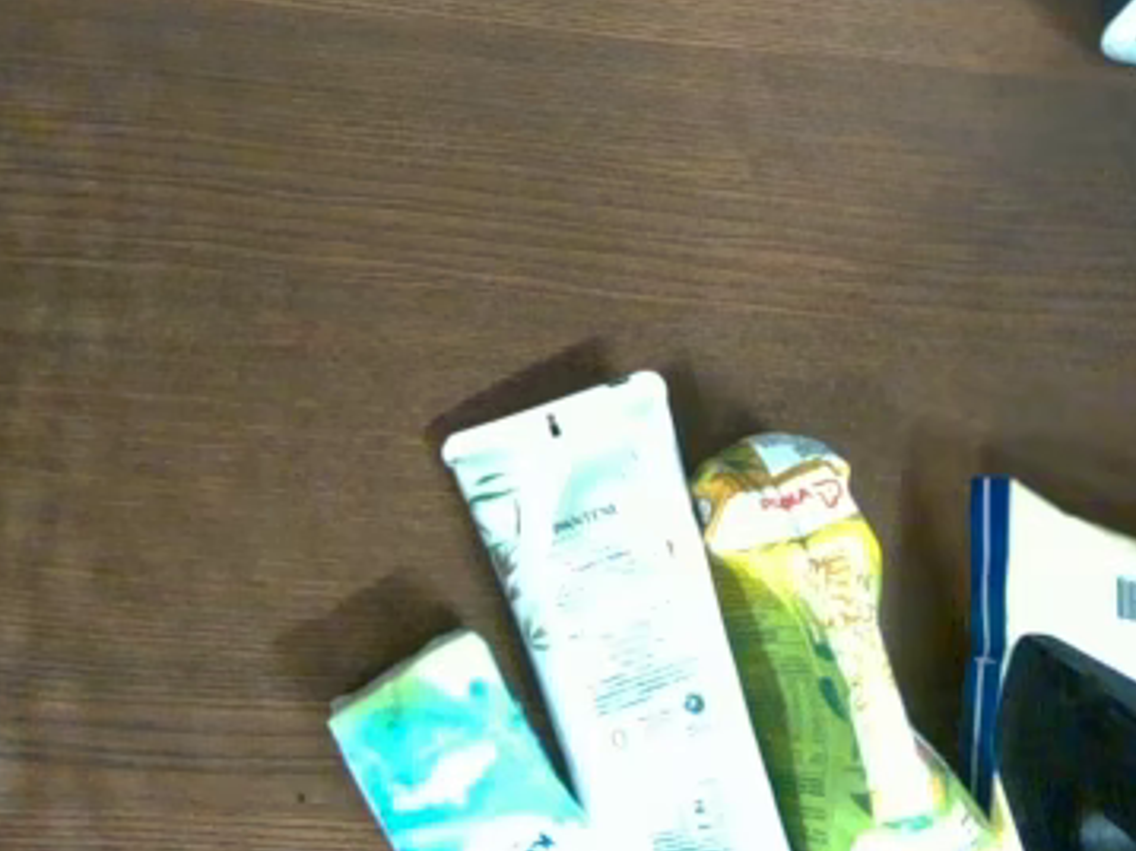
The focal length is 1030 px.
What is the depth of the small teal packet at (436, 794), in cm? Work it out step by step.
Actual size ≈ 5.1 cm
Endpoints: (382, 825), (534, 739)
Size in pixels = √((534 - 382)² + (825 - 739)²) = 175 px
Depth = focal length · actual size / size in pixels = 1030 · 5.1 / 175 = 30.0 cm
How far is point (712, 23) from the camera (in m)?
0.405
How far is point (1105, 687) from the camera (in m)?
0.083
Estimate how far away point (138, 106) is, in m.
0.375
